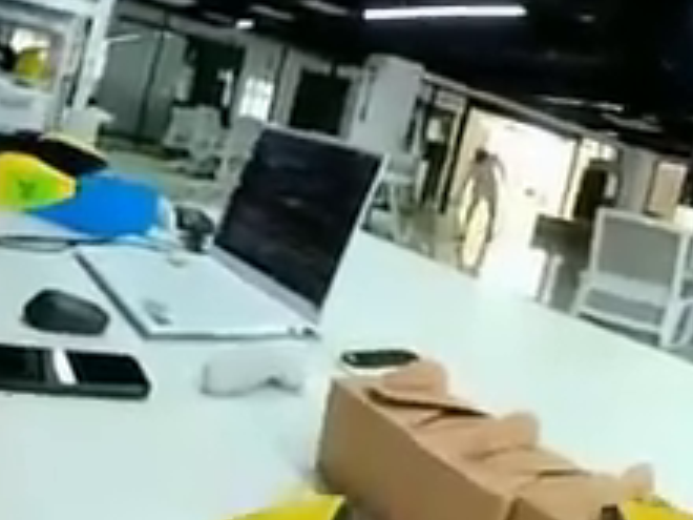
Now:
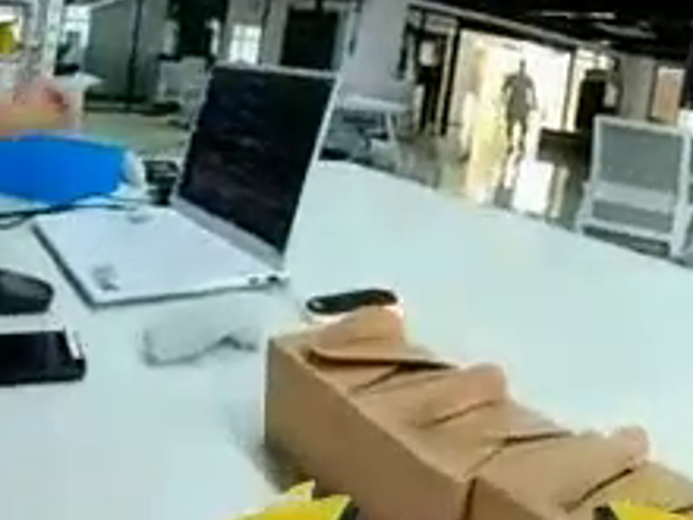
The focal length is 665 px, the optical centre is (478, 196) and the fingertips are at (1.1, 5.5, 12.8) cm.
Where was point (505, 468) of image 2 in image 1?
[540, 492]
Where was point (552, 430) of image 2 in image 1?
[575, 468]
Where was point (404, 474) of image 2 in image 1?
[456, 494]
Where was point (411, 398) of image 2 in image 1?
[458, 436]
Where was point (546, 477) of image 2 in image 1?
[573, 500]
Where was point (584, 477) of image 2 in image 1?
[604, 502]
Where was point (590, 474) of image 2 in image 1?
[609, 500]
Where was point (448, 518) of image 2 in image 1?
out of view
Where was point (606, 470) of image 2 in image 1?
[621, 499]
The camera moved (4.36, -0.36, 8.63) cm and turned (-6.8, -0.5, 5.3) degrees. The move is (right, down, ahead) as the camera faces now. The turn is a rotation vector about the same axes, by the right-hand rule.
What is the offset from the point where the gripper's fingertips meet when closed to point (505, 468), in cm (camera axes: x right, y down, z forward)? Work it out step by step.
In image 1: (540, 492)
Lens distortion: too large to triangulate
Estimated depth ~ 31.1 cm
Right of the camera ~ 1.4 cm
Down from the camera ~ 13.5 cm
From the fingertips = (right, down, depth) - fingertips = (1.4, 13.5, 31.1) - (1.1, 5.5, 12.8) = (0.3, 8.0, 18.3) cm
Would closing now pinch that exact spot? no
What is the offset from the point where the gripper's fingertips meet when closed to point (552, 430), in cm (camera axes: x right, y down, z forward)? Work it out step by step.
In image 1: (575, 468)
Lens distortion: too large to triangulate
Estimated depth ~ 35.8 cm
Right of the camera ~ 4.2 cm
Down from the camera ~ 13.3 cm
From the fingertips = (right, down, depth) - fingertips = (4.2, 13.3, 35.8) - (1.1, 5.5, 12.8) = (3.1, 7.8, 23.0) cm
Would closing now pinch that exact spot? no
